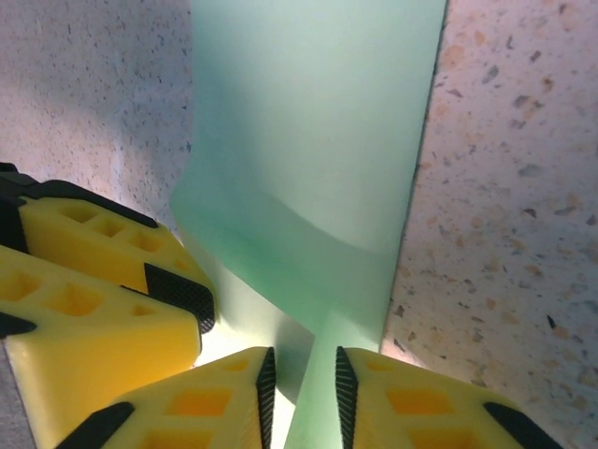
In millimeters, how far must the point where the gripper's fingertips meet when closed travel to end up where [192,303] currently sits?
40

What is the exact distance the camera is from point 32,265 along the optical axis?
8.6 cm

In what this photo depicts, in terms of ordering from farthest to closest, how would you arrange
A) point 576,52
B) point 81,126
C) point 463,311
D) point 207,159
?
1. point 81,126
2. point 207,159
3. point 463,311
4. point 576,52

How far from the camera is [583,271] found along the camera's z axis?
0.224 feet

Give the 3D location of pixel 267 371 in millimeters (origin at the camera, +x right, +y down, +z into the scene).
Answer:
(-7, 31, 78)

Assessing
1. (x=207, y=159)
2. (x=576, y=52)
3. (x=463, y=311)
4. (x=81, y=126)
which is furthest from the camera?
(x=81, y=126)

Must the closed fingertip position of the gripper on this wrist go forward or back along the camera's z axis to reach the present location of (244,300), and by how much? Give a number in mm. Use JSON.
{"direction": "forward", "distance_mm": 28}

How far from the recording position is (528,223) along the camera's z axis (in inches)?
2.87

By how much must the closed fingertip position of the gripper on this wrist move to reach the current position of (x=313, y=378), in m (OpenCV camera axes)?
(0.003, 0.014, 0.026)

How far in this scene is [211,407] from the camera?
7.2 centimetres

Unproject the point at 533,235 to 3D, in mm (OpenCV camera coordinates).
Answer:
(47, 1, 73)

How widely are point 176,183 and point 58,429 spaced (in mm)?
107

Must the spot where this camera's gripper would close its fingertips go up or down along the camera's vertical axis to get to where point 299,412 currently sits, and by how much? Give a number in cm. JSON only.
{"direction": "down", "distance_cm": 2.7}

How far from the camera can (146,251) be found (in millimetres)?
112

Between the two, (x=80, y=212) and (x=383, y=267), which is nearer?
(x=383, y=267)

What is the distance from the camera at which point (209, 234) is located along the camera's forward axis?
141 mm

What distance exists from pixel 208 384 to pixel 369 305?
51mm

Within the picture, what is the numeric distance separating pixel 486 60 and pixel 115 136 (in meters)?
0.186

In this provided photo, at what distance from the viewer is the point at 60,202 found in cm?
11.6

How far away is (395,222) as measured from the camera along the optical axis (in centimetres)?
9.3

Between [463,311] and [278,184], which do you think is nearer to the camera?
[463,311]

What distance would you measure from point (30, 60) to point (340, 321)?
31.1cm

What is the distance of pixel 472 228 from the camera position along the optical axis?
0.081 metres

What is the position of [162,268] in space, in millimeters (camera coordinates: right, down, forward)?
(-41, 12, 107)

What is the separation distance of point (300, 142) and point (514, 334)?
0.242ft

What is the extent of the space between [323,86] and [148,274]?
74 mm

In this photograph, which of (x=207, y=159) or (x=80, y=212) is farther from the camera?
(x=207, y=159)
